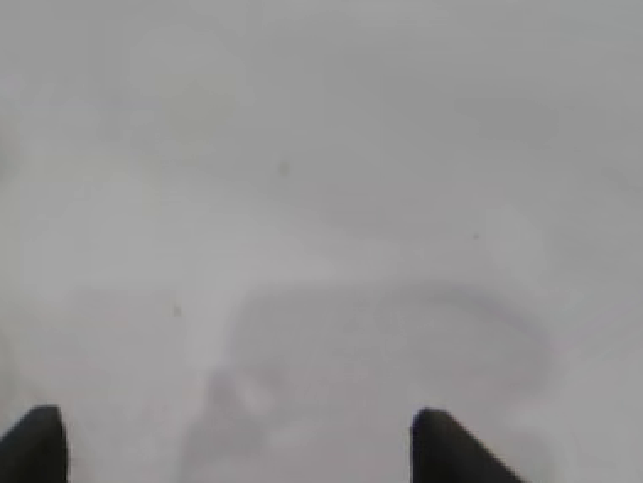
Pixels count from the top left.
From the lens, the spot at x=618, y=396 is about 24.9 cm away.
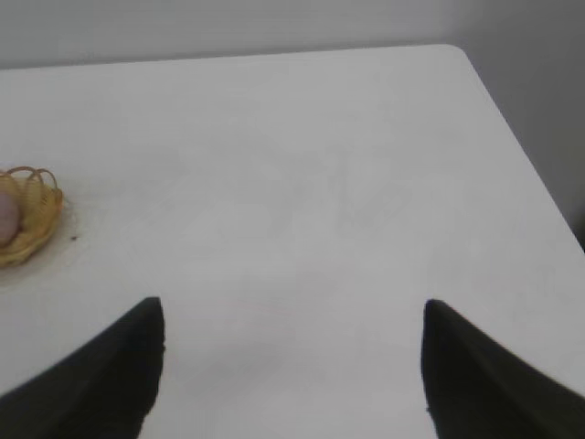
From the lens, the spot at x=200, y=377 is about 35.8 cm away.
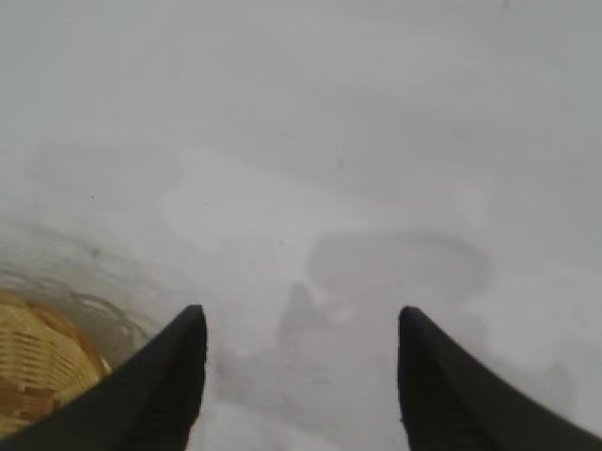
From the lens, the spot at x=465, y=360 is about 9.5 cm away.
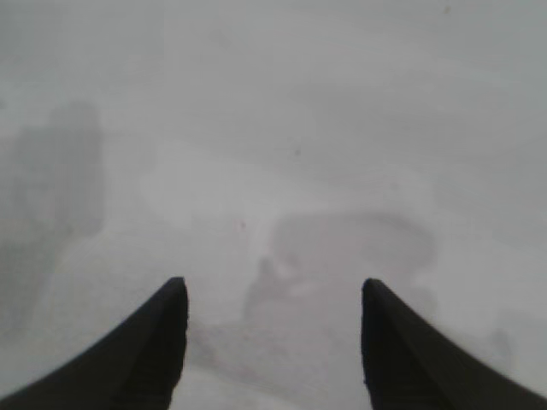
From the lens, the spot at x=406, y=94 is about 26.2 cm away.
